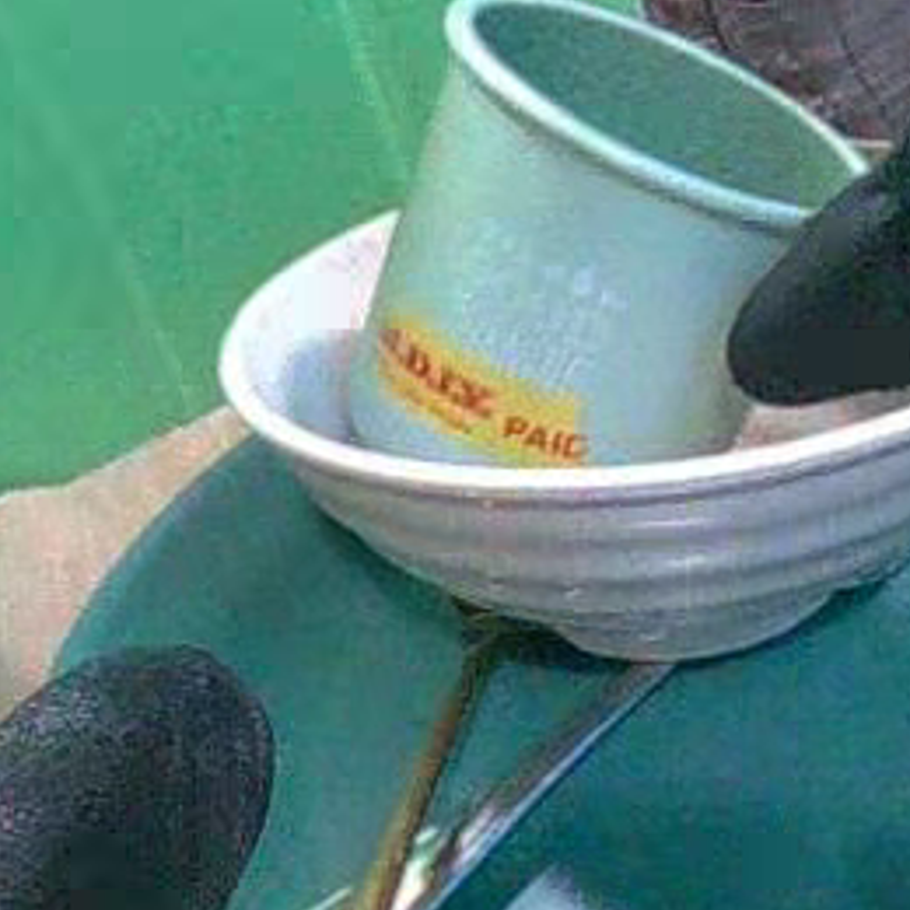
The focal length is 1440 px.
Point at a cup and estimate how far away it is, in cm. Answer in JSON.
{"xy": [610, 187], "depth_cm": 21.4}
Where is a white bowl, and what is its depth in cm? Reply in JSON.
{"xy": [687, 558], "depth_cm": 20.9}
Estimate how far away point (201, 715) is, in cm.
8.7
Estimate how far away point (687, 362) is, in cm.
23.3
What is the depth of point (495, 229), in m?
0.226
